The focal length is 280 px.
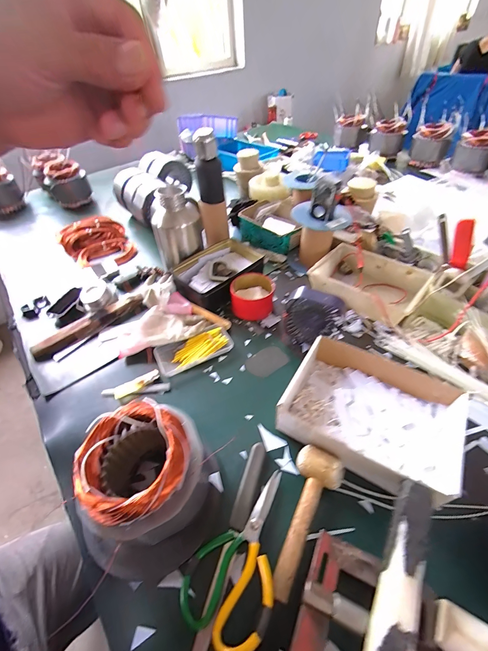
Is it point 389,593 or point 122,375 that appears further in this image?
point 122,375

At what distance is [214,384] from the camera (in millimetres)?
557

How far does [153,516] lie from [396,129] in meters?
1.69

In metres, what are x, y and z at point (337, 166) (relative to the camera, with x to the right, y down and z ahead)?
(0.388, -0.659, 1.156)

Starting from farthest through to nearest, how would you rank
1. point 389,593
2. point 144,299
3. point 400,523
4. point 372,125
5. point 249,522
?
point 372,125 → point 144,299 → point 249,522 → point 400,523 → point 389,593

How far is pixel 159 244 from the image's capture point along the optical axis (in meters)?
0.79

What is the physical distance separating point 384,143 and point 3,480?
227.9 centimetres

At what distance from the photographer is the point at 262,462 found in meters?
0.44

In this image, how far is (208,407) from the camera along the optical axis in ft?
1.72

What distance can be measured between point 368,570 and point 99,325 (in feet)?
2.16

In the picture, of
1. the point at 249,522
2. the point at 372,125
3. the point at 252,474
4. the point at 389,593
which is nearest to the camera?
the point at 389,593

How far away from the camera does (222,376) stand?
0.57 metres

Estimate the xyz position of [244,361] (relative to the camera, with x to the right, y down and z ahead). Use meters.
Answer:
(0.001, 0.075, 0.589)

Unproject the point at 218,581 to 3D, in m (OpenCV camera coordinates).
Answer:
(-0.032, 0.322, 0.351)

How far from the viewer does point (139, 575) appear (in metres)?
0.36

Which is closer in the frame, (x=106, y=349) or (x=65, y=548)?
(x=65, y=548)

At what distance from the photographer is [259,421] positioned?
497 millimetres

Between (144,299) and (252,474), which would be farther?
(144,299)

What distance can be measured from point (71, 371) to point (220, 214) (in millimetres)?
594

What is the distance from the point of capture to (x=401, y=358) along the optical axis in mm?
577

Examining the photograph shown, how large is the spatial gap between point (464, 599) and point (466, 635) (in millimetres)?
42

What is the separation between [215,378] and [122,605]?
337 millimetres

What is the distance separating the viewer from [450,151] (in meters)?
1.20
